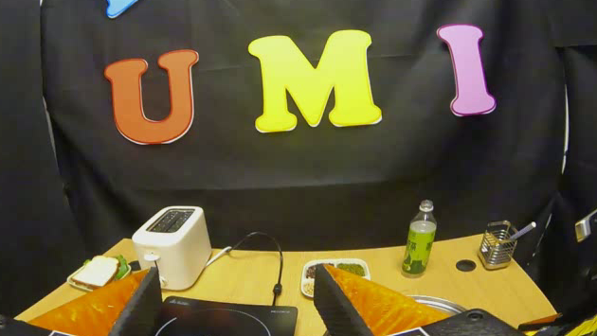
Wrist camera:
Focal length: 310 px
Is the separation between the spot at pixel (341, 16) and the camera under 0.3 m?
Options: Yes | No
No
Based on this photo, what's the distance between the spot at pixel (37, 220) and the spot at pixel (17, 5)?
Options: 0.223 m | 1.617 m | 0.835 m | 0.432 m
0.835 m
Tell me the distance from the viewpoint to the spot at pixel (223, 121).
Options: 0.229 m | 0.783 m | 0.424 m
0.783 m
If you measured straight from the spot at pixel (341, 16) to the spot at pixel (77, 26) with a ruler, what would you get?
Options: 0.197 m | 0.407 m | 0.842 m | 0.095 m
0.842 m
Give me the range from the camera to the spot at pixel (77, 26).
Options: 1.012 m | 0.685 m
0.685 m
Next, the distance between the spot at pixel (158, 163) and the spot at pixel (223, 121).
Options: 0.907 m | 0.465 m | 0.238 m
0.238 m
Estimate the camera's range to the spot at pixel (37, 220).
Options: 1.434 m | 3.071 m | 0.669 m | 0.312 m
0.669 m
I'd like the distance from the camera to the spot at pixel (158, 163).
Options: 0.804 m | 1.626 m | 3.291 m
0.804 m
